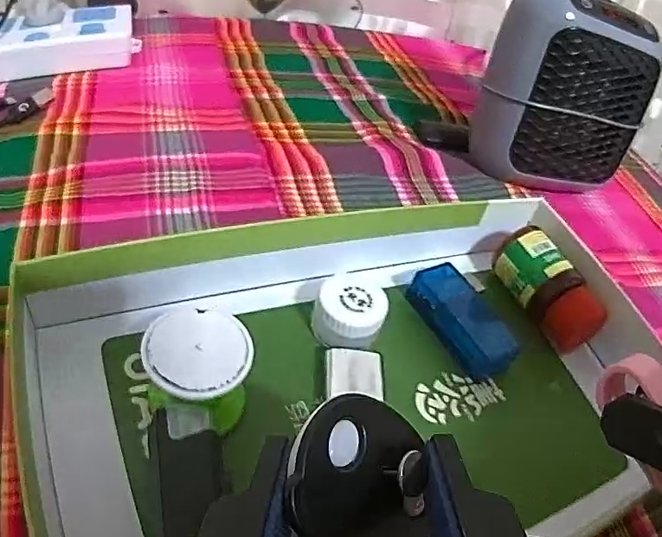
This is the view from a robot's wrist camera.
Query: Looking at this photo, is pixel <118, 2> or pixel <548, 460> farther from where the picture was taken?
Result: Pixel <118, 2>.
Query: Let me know the depth of pixel <543, 188>. (in centimetres)
Result: 33.0 cm.
Query: Farther one, pixel <404, 98> or pixel <168, 344>?
Result: Pixel <404, 98>.
Query: Next: pixel <533, 256> or pixel <106, 34>, which is closer to the camera?
Result: Pixel <533, 256>.
